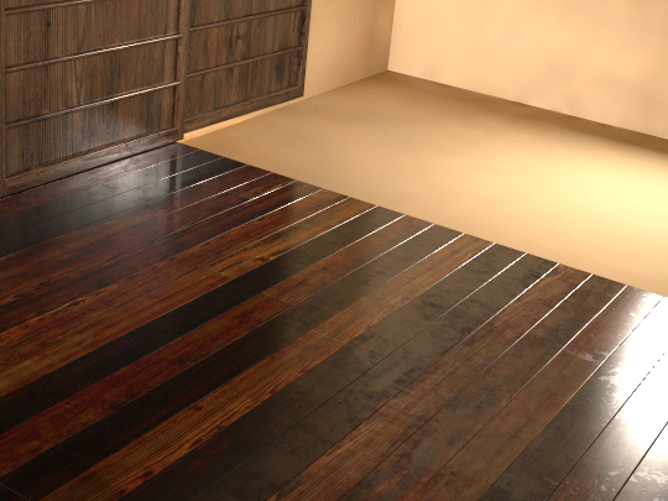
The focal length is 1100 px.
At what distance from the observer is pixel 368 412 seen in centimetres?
269

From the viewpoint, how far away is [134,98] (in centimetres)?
414

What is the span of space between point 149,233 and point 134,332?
666 mm

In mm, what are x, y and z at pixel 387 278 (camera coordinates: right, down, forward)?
(166, 86, 3395)

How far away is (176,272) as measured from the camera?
10.8 ft

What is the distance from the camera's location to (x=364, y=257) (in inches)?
139

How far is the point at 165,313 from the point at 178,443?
0.62 m

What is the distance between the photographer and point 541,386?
2878 millimetres

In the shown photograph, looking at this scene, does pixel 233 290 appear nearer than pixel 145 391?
No

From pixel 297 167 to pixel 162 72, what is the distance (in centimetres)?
65

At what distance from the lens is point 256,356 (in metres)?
2.88

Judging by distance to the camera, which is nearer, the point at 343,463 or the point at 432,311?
the point at 343,463

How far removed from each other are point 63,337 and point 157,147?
1565mm

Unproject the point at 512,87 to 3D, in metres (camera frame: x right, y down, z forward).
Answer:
(0.91, -0.83, 5.53)

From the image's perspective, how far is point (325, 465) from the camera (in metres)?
2.47

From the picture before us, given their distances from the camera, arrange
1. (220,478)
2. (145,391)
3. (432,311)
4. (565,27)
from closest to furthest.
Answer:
(220,478)
(145,391)
(432,311)
(565,27)

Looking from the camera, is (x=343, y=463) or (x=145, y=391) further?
(x=145, y=391)

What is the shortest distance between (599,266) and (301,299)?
3.78 ft

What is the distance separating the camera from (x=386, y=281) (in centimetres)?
338

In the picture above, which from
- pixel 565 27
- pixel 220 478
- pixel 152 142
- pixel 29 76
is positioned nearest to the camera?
pixel 220 478

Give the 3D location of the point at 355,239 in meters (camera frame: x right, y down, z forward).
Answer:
(0.07, -0.04, 3.66)

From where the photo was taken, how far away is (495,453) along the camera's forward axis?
2.58 metres

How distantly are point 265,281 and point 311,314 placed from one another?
0.24 meters
